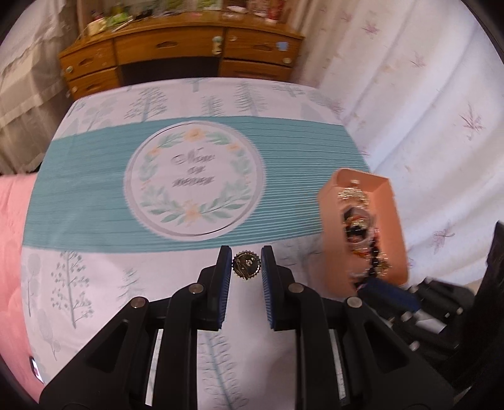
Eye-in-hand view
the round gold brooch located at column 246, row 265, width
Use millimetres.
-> 19 mm
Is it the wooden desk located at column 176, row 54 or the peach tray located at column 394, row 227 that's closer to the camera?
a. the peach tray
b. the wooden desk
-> a
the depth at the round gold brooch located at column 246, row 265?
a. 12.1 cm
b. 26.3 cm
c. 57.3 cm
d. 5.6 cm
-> a
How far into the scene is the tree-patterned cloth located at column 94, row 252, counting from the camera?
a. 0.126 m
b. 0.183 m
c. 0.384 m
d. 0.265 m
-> b
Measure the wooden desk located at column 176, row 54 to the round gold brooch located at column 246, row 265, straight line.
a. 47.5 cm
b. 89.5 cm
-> b
